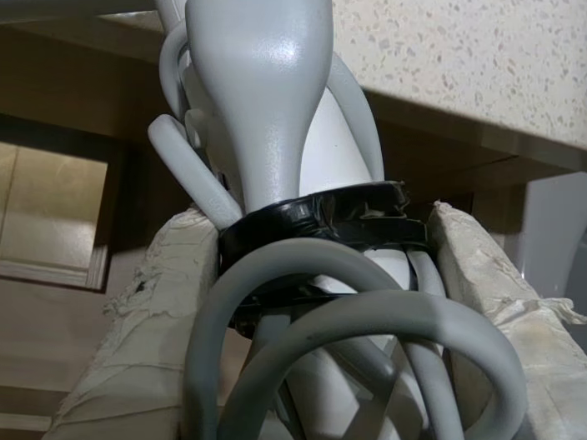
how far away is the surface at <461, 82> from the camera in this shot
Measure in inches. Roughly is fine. In camera coordinates, the surface at <461, 82> has a depth of 12 in.
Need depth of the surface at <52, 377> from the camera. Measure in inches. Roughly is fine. The picture puts the surface at <52, 377> at a depth of 29 in.
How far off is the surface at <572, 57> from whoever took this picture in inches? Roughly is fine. By my estimate, the surface at <572, 57> is 13 in from the camera.
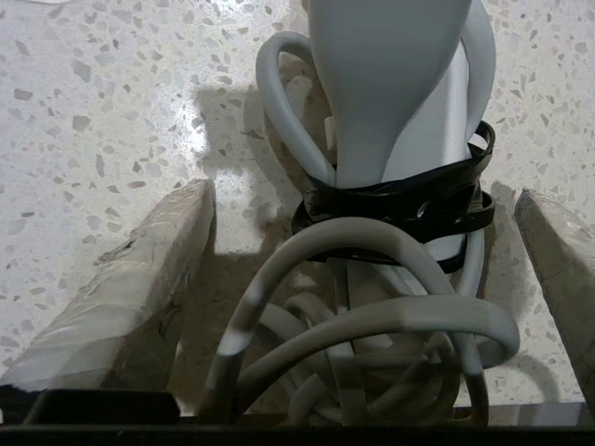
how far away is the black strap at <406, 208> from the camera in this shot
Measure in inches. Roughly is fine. In camera coordinates, the black strap at <406, 208> has a depth of 4 in.
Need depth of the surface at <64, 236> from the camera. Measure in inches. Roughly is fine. The picture puts the surface at <64, 236> at a depth of 5 in.
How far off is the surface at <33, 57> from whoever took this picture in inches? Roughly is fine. By my estimate, the surface at <33, 57> is 5 in from the camera.
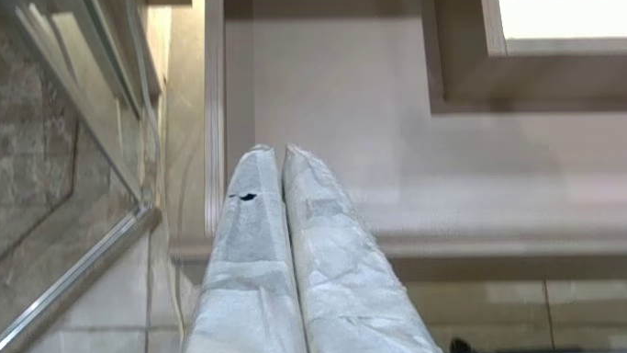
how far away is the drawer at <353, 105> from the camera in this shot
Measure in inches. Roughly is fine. In camera coordinates, the drawer at <353, 105> has a depth of 27 in.
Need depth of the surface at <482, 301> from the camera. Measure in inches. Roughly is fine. The picture puts the surface at <482, 301> at a depth of 35 in.
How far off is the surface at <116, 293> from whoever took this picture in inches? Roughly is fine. By my estimate, the surface at <116, 293> is 32 in from the camera.
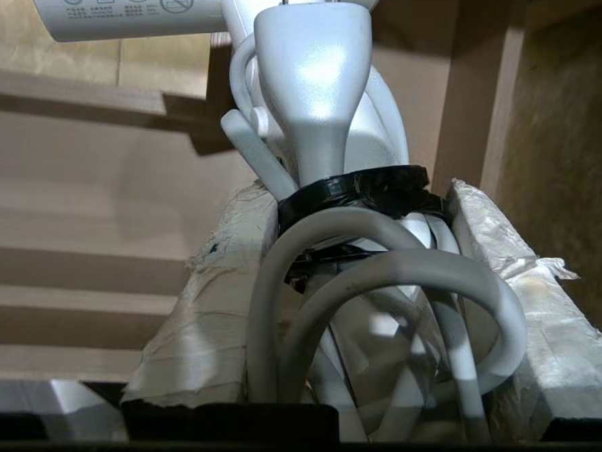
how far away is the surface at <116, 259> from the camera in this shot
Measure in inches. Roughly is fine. In camera coordinates, the surface at <116, 259> has a depth of 20 in.
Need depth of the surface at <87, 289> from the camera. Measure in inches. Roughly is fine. The picture puts the surface at <87, 289> at a depth of 16 in.
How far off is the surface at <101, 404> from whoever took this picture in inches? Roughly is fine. By my estimate, the surface at <101, 404> is 22 in from the camera.
